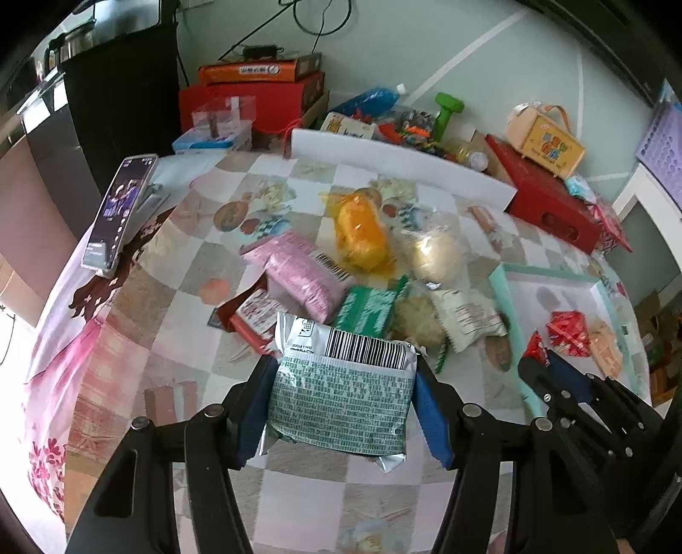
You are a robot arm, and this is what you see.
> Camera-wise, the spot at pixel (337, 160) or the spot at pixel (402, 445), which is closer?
The spot at pixel (402, 445)
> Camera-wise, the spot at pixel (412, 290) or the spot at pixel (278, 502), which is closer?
The spot at pixel (278, 502)
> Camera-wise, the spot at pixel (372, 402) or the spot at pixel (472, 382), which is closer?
The spot at pixel (372, 402)
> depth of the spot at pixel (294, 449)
6.8 inches
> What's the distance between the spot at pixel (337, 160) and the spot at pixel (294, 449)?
15.8 inches
